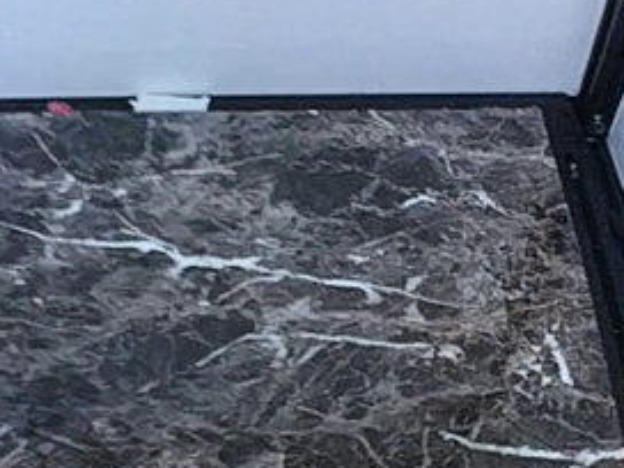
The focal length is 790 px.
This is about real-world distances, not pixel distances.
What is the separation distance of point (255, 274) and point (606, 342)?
9.60 inches

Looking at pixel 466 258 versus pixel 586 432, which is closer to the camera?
pixel 586 432

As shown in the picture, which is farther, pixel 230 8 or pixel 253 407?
pixel 230 8

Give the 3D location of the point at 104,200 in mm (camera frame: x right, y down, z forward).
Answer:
(-151, -23, 560)

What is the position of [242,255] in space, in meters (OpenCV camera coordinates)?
(-0.047, 0.015, 0.536)

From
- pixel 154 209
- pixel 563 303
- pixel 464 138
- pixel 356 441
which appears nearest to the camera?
pixel 356 441

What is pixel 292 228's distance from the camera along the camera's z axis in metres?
0.550

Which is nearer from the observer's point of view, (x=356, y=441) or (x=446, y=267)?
(x=356, y=441)

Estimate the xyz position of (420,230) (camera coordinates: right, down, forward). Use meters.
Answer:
(0.076, -0.002, 0.549)

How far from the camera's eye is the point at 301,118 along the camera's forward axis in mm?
613

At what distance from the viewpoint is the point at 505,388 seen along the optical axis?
1.571 ft

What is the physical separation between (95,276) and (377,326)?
0.628 feet

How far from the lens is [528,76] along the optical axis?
645mm

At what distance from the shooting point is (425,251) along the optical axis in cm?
54.0

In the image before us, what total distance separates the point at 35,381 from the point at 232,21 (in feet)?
1.009

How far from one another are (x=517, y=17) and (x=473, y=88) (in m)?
0.080

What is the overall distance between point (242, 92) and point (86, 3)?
0.151 metres

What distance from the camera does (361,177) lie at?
1.896 feet

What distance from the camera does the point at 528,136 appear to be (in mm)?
604

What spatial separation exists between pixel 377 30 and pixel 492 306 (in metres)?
0.235

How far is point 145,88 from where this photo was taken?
644 millimetres

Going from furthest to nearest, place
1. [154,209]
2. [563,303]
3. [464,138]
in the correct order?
[464,138] > [154,209] > [563,303]

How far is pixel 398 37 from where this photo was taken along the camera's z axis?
1.999ft
